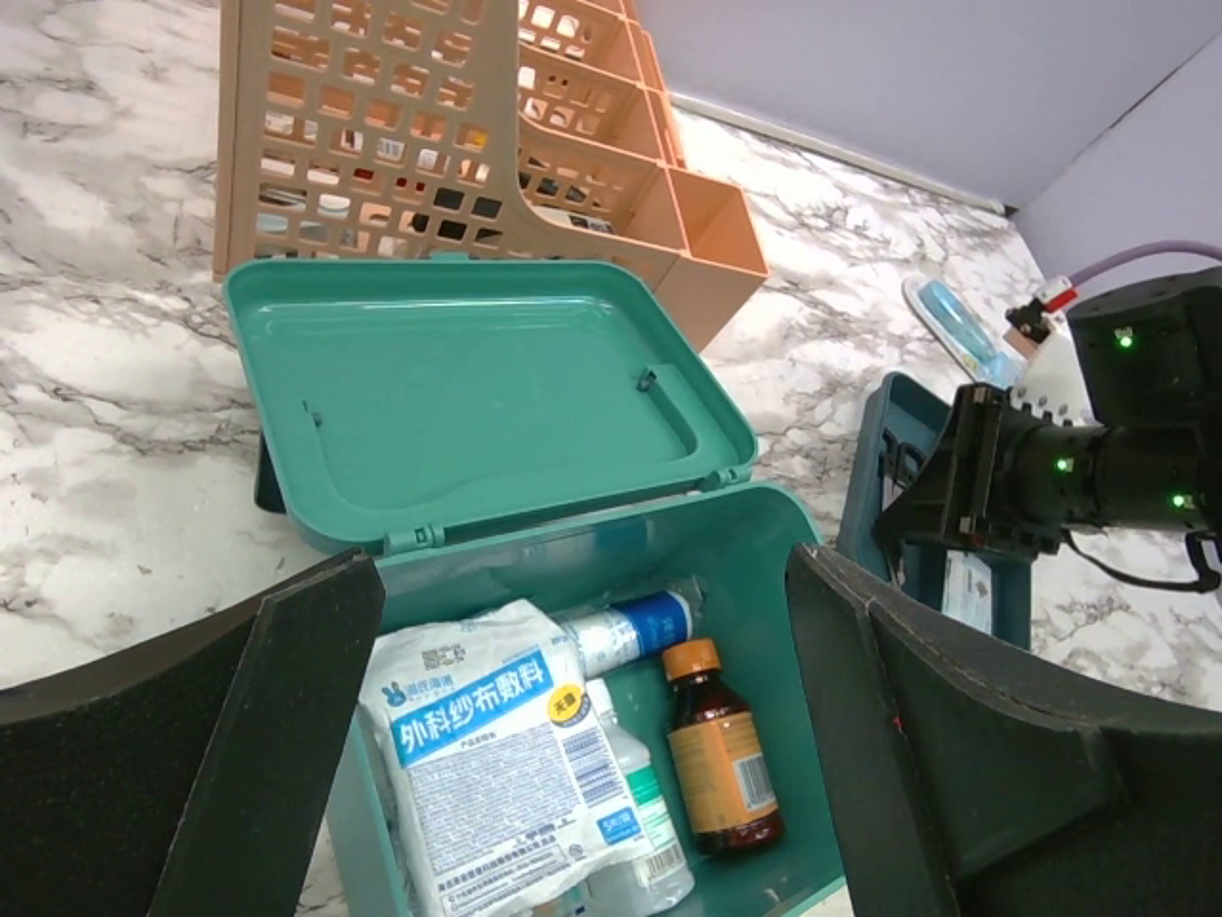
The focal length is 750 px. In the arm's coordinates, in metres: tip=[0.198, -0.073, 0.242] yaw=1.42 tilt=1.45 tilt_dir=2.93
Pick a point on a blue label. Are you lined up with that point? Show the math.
Blue label: pixel (472, 705)
Where the gripper would land, going straight down: (413, 728)
Gap right in the image ≈ 0.023 m
Gap up in the image ≈ 0.012 m
Image right, in the arm's axes = (cos(yaw), sin(yaw)) = (cos(1.42), sin(1.42)) = (0.150, 0.989)
Image up, in the arm's axes = (-sin(yaw), cos(yaw)) = (-0.989, 0.150)
Move = gap right × image right + gap up × image up = 0.023 × (0.150, 0.989) + 0.012 × (-0.989, 0.150) = (-0.008, 0.025) m
New position = tip + move = (0.198, -0.073) + (-0.008, 0.025) = (0.190, -0.048) m
Length of the move = √((-0.008)² + 0.025²) = 0.026 m
Lined up (within 0.02 m)? 0.026 ≥ 0.02, so no
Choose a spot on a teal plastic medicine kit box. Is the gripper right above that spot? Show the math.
Teal plastic medicine kit box: pixel (478, 400)
Where the gripper would land, going straight down: (413, 728)
Gap right in the image ≈ 0.009 m
Gap up in the image ≈ 0.147 m
Image right, in the arm's axes = (cos(yaw), sin(yaw)) = (cos(1.42), sin(1.42)) = (0.150, 0.989)
Image up, in the arm's axes = (-sin(yaw), cos(yaw)) = (-0.989, 0.150)
Move = gap right × image right + gap up × image up = 0.009 × (0.150, 0.989) + 0.147 × (-0.989, 0.150) = (-0.144, 0.031) m
New position = tip + move = (0.198, -0.073) + (-0.144, 0.031) = (0.054, -0.042) m
Length of the move = √((-0.144)² + 0.031²) = 0.147 m
Lined up (within 0.02 m)? 0.147 ≥ 0.02, so no
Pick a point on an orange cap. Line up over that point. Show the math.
Orange cap: pixel (692, 660)
Where the gripper would land, going straight down: (413, 728)
Gap right in the image ≈ 0.144 m
Gap up in the image ≈ 0.056 m
Image right, in the arm's axes = (cos(yaw), sin(yaw)) = (cos(1.42), sin(1.42)) = (0.150, 0.989)
Image up, in the arm's axes = (-sin(yaw), cos(yaw)) = (-0.989, 0.150)
Move = gap right × image right + gap up × image up = 0.144 × (0.150, 0.989) + 0.056 × (-0.989, 0.150) = (-0.034, 0.151) m
New position = tip + move = (0.198, -0.073) + (-0.034, 0.151) = (0.164, 0.078) m
Length of the move = √((-0.034)² + 0.151²) = 0.155 m
Already lined up (within 0.02 m)? 0.155 ≥ 0.02, so no
